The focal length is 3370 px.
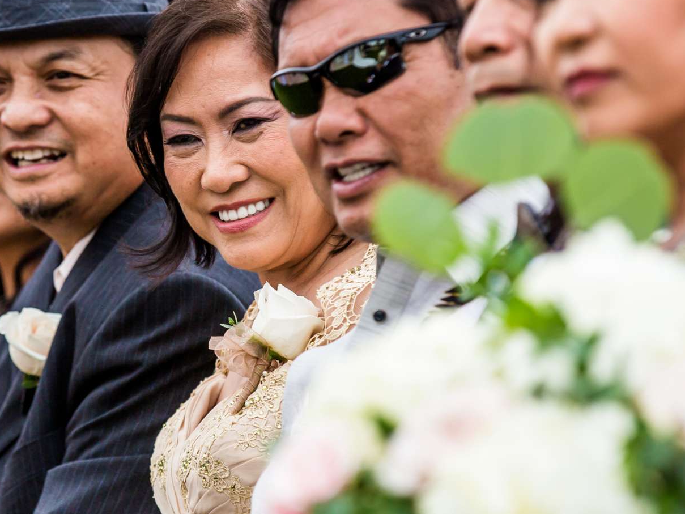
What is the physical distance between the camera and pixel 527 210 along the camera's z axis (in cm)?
372

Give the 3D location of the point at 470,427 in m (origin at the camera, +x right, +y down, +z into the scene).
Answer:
(0.10, 0.13, 2.67)

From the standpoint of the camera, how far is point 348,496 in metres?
2.81

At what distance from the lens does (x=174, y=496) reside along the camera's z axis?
16.2 ft

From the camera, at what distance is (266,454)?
461 cm

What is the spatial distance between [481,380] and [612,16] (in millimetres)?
446

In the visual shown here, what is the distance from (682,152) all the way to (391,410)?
1.83 feet

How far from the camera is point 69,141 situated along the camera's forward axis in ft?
19.8

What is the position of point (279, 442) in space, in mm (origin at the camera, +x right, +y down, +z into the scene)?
(-84, 247, 4482)

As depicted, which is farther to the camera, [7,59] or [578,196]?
[7,59]

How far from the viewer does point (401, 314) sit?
4.05 meters

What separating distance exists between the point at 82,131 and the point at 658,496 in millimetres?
3569

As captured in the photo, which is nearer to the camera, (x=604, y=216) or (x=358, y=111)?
(x=604, y=216)

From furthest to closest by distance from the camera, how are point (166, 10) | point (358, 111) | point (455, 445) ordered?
point (166, 10) → point (358, 111) → point (455, 445)

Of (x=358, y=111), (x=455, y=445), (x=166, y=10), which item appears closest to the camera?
(x=455, y=445)

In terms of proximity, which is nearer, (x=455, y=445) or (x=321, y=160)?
(x=455, y=445)

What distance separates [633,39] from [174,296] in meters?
2.47

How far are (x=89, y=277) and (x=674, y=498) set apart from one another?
11.2ft

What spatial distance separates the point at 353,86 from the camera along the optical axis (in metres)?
4.14

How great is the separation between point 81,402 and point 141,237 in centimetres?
44

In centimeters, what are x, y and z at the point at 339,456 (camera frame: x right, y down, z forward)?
(0, 16, 279)

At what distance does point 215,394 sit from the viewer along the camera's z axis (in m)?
5.04

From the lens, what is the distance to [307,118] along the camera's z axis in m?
4.23
